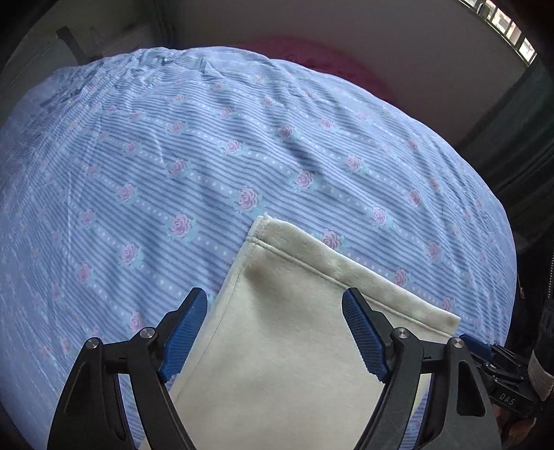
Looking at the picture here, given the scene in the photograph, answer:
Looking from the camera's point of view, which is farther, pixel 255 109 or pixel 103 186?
pixel 255 109

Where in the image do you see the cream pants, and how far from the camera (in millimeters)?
[294,339], 155 millimeters

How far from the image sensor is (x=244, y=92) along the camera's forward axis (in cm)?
24.3

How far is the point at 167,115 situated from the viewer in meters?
0.22

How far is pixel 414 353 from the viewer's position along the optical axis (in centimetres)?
5.8

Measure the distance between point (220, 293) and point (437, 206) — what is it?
0.26 metres

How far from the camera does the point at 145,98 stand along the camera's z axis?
9.35 inches

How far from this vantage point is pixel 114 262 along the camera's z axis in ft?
0.53

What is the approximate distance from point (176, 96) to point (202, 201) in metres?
0.19

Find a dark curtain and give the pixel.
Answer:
[519, 145]

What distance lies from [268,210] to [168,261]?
0.326ft

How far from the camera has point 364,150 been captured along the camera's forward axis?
8.70 inches

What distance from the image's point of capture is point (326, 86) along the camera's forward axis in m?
0.26

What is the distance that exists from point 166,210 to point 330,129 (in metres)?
0.20

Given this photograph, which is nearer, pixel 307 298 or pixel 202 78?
pixel 307 298

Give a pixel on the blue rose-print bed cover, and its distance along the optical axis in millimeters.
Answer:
(207, 155), 201 millimeters

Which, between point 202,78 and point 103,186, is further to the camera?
point 202,78

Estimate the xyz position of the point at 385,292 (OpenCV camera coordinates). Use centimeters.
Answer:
(10.0, 5.1, 16.7)

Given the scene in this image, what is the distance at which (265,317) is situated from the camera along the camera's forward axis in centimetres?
15.8

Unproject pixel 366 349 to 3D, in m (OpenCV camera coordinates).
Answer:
(0.042, 0.051, 0.080)
